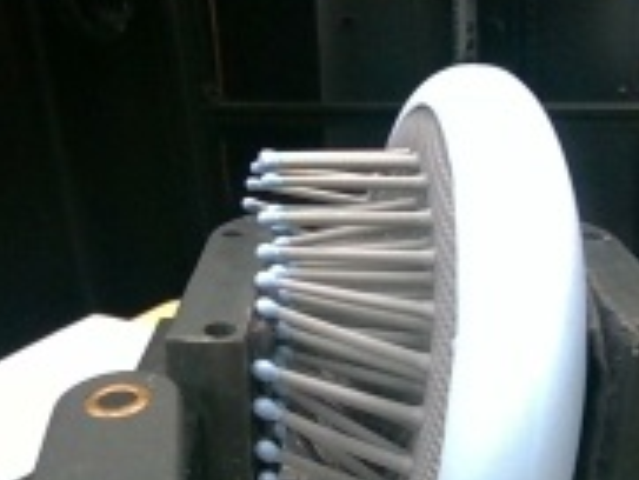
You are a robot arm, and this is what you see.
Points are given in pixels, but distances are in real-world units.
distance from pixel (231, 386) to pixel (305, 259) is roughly 0.02m
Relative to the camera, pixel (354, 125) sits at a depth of 1.36m.
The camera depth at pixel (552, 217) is 0.08m.
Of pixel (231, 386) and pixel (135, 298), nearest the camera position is pixel (231, 386).
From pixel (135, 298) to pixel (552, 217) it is 1.56m.
